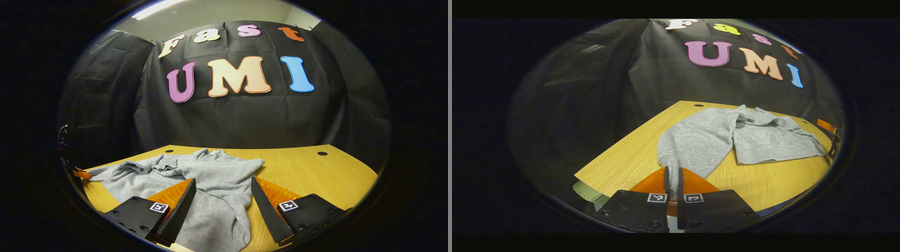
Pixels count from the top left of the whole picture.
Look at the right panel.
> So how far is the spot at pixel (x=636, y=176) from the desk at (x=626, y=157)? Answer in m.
0.060
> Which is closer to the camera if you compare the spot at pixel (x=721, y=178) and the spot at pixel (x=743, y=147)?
spot at pixel (x=721, y=178)
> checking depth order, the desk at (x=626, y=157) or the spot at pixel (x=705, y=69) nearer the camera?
desk at (x=626, y=157)
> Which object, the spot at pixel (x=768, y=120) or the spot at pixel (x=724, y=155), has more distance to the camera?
spot at pixel (x=768, y=120)
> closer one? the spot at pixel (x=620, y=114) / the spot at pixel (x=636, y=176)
spot at pixel (x=636, y=176)
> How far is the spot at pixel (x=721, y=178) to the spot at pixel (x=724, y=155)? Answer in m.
0.060
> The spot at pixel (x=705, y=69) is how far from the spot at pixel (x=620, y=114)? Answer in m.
0.663
